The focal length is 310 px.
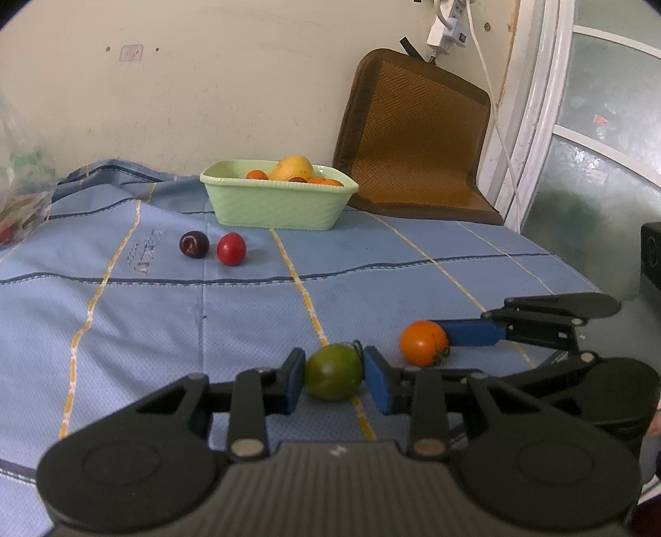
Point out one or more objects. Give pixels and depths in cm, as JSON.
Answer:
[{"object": "red fruit", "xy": [231, 249], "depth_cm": 23.6}, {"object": "brown cushion", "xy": [413, 136], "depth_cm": 52.5}, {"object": "yellow fruit", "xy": [291, 167], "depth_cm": 38.1}, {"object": "light green basket", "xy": [273, 207], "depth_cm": 30.6}, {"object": "blue cloth", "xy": [145, 331], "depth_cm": 16.2}, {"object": "dark plum", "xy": [194, 245], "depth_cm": 23.6}]

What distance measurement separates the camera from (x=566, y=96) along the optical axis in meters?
0.443

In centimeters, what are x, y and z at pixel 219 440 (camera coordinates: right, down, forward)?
(-5.5, 7.2, 12.0)

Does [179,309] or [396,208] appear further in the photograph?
[396,208]

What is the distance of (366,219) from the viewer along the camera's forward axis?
1.329 feet

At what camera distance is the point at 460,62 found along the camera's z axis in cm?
48.2

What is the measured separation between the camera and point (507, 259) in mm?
385

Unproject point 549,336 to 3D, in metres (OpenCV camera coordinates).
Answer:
(0.128, 0.032, 0.154)

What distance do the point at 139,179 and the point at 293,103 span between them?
265 mm

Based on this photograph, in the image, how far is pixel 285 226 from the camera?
0.326 metres

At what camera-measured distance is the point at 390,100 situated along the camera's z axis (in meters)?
0.458

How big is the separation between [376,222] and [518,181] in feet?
1.501

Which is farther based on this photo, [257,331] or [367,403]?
[257,331]

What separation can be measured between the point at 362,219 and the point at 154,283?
0.276 metres

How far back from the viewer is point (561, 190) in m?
0.528

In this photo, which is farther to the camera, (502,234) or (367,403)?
(502,234)

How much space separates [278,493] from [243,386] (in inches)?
2.03

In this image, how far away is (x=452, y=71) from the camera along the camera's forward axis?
1.613 feet
